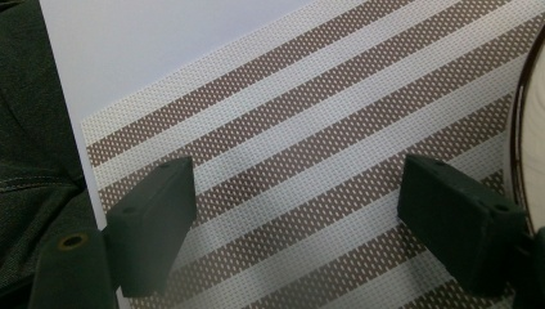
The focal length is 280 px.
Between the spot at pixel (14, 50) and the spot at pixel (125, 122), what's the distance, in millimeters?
Roughly 183mm in a straight line.

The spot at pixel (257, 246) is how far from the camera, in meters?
I'd estimate 0.107m.

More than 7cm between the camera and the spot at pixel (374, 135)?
yes

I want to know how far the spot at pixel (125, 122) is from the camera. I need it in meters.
Roughly 0.130m.

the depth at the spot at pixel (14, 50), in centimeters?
Maybe 22.5cm.

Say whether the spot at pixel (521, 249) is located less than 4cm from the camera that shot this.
no

